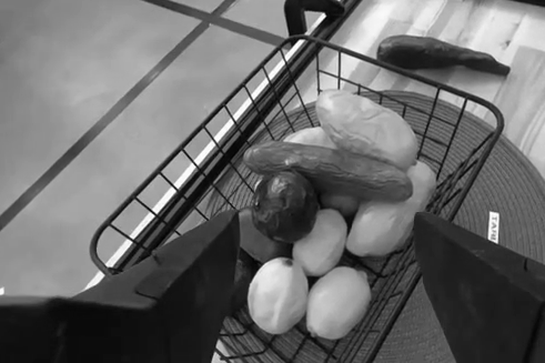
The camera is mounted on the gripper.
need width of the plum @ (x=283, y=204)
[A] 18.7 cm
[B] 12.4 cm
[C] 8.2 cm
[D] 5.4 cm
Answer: [D] 5.4 cm
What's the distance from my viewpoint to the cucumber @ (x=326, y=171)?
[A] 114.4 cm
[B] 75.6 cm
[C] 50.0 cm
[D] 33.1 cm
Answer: [D] 33.1 cm
